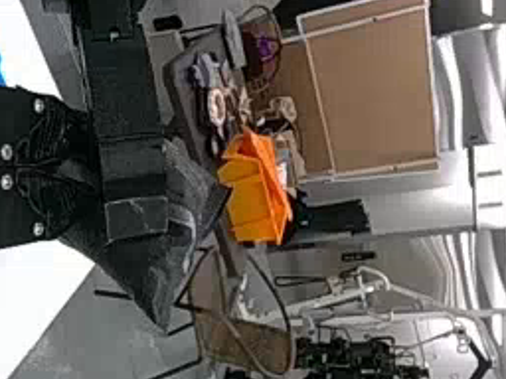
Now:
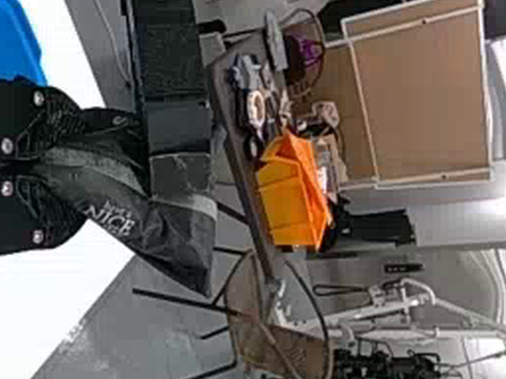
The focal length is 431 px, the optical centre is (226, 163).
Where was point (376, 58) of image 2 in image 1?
[330, 54]
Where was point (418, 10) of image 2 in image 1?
[368, 8]
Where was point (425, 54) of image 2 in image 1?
[377, 50]
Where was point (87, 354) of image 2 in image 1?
[49, 359]
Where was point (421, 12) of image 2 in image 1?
[371, 10]
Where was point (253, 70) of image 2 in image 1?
[213, 68]
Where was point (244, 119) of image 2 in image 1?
[205, 118]
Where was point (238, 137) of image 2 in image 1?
[199, 137]
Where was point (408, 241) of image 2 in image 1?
[363, 230]
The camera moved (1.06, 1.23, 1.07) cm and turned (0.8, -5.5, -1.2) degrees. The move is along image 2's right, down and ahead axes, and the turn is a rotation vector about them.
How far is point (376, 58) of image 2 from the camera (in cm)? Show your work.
Same point in image 1: (330, 54)
Lens distortion: small
With the camera's turn undone = (330, 54) rotated by (-0.8, 5.5, 1.2) degrees = (377, 60)
Disparity in y = 60 − 58 = 2 px, too small to triangulate
Depth by eye ≈ 317.8 cm
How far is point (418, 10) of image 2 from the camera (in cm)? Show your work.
Same point in image 1: (368, 8)
Lens distortion: small
With the camera's turn undone = (368, 8) rotated by (-0.8, 5.5, 1.2) degrees = (418, 13)
Disparity in y = 13 − 10 = 3 px, too small to triangulate
Depth by eye ≈ 299.7 cm
